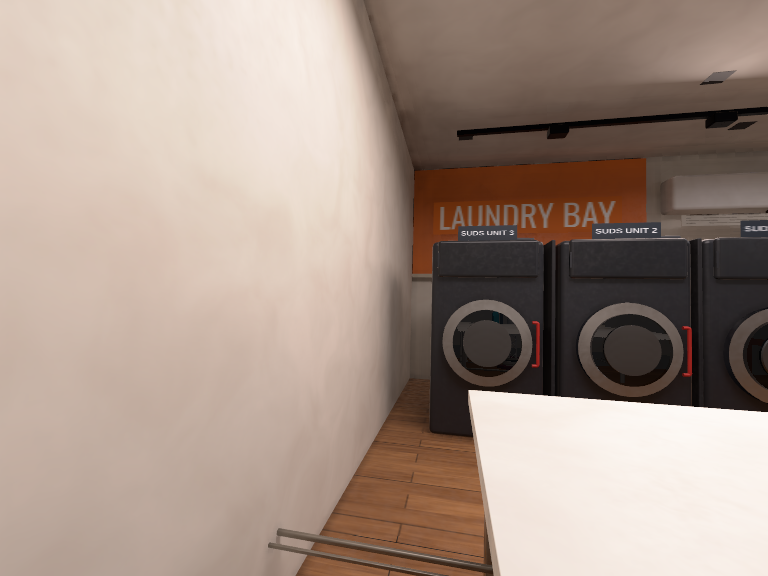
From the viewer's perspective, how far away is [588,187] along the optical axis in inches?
170.42

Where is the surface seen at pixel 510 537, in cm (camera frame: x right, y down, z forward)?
(16.9, 33.4, 45.1)

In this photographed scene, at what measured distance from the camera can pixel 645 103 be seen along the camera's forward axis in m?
3.162

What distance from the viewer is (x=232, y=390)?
3.048 feet

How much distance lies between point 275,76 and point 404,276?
3113mm

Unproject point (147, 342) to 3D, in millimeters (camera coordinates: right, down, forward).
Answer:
(-469, 108, 668)

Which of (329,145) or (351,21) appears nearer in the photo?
(329,145)

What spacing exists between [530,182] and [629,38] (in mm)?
2117

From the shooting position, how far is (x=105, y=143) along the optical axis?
1.909ft

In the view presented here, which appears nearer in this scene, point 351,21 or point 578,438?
point 578,438

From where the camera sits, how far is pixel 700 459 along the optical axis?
698 mm

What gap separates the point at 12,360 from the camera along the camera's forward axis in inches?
18.25

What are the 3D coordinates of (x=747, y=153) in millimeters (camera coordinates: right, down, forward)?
(4400, -1628, 4079)

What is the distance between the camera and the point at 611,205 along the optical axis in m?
4.243

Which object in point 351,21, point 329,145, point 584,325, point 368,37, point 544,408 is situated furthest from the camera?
point 584,325

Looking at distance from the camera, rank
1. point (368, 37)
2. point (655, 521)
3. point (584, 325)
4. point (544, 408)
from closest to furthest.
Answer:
1. point (655, 521)
2. point (544, 408)
3. point (368, 37)
4. point (584, 325)

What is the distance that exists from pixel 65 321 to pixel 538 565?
29.45 inches

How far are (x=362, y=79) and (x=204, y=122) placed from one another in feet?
5.456

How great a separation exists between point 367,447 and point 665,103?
13.286 ft

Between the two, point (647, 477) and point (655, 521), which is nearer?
point (655, 521)

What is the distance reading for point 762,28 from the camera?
228.7 centimetres

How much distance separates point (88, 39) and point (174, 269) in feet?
1.342

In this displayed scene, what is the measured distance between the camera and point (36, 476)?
0.493 metres
